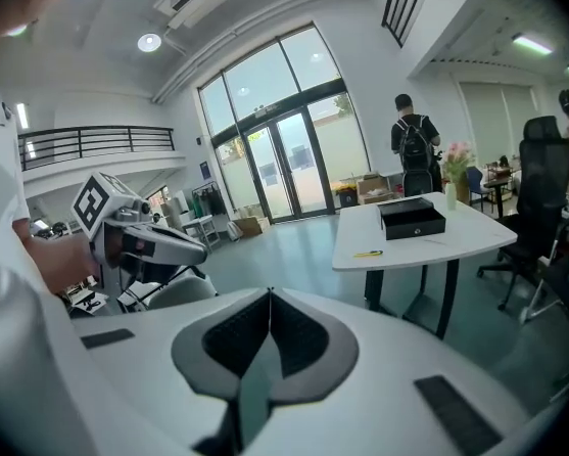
Looking at this photo, what's the depth of the spot at pixel (x=218, y=129)? Answer: Somewhere near 3.4 meters.
Who's farther from the camera here, the spot at pixel (x=248, y=200) or the spot at pixel (x=338, y=298)? Answer: The spot at pixel (x=248, y=200), it's more distant.
The spot at pixel (x=225, y=139) closer than the spot at pixel (x=322, y=99)? Answer: no
What's the camera's distance to the spot at pixel (x=242, y=165)? Answer: Maybe 3.6 meters.
